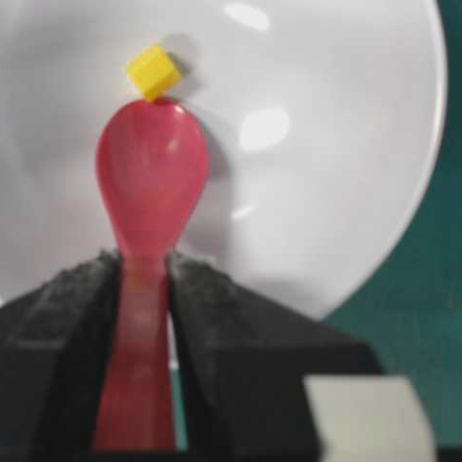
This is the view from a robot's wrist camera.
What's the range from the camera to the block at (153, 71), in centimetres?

It's 21.3 centimetres away.

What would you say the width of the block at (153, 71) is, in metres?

0.014 metres

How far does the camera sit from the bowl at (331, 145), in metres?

Depth: 0.205 metres.

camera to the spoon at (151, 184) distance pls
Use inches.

Looks like 7.7 inches.

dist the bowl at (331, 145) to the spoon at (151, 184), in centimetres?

It comes to 6.1 centimetres.

